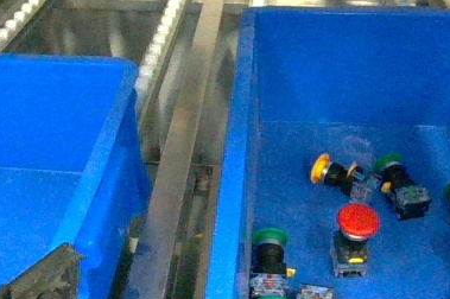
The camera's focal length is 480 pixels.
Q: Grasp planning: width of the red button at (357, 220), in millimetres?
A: 42 millimetres.
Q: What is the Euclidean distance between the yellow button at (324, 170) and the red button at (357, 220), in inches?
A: 4.7 inches.
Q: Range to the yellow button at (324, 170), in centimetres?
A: 59.2 centimetres.
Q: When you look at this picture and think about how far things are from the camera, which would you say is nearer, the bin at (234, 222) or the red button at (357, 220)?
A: The bin.
